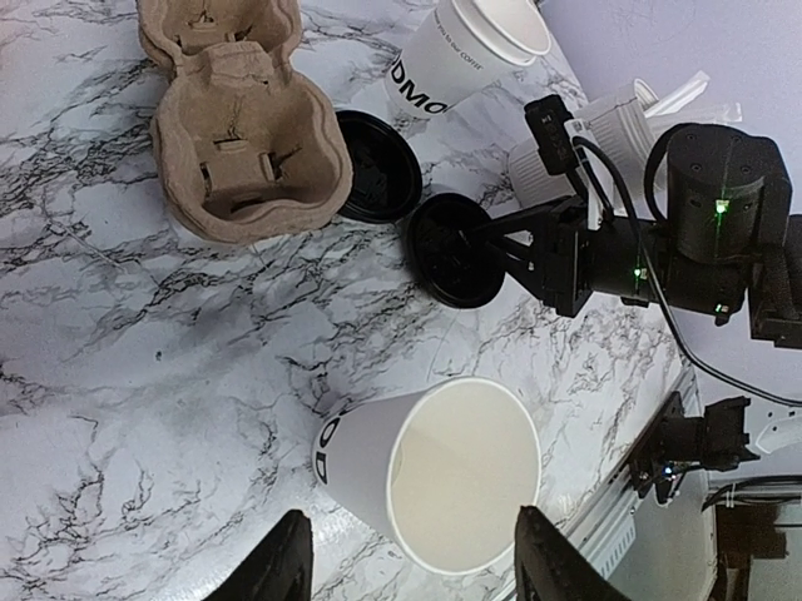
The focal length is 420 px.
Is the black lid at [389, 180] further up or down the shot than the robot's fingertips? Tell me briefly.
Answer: In the shot, the black lid at [389, 180] appears further up.
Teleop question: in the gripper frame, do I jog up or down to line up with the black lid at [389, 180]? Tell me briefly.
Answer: The gripper should go up.
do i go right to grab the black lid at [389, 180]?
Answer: No.
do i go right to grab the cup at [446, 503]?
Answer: Yes.
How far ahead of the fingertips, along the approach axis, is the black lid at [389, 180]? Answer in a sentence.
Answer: The fingertips would come level with the black lid at [389, 180] after a forward move of 25.7 cm.
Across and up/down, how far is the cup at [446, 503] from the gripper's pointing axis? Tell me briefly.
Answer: Go 1.9 cm right and 9.1 cm down.
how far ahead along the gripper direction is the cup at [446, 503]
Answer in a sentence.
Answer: Along the gripper's pointing direction, the cup at [446, 503] lies ahead of the fingertips by 8.2 cm.
